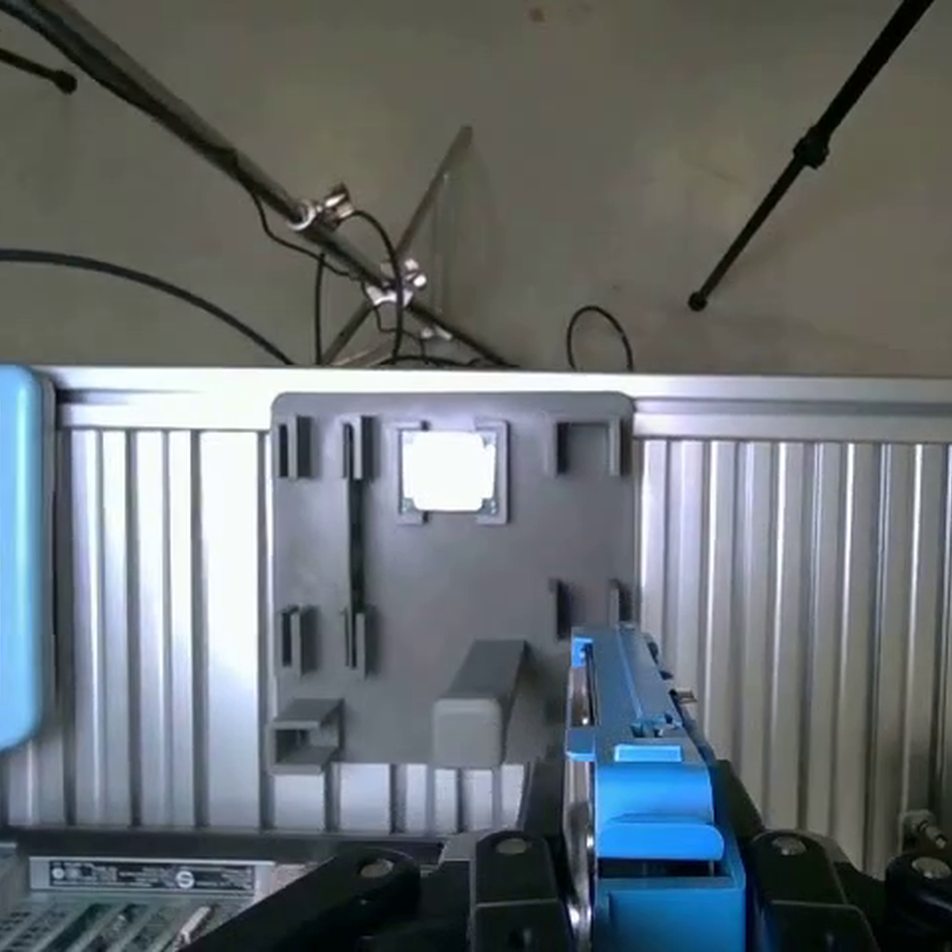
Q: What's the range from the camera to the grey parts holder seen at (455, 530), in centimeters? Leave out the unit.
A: 44.8
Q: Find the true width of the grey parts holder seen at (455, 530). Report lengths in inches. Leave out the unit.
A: 8.2
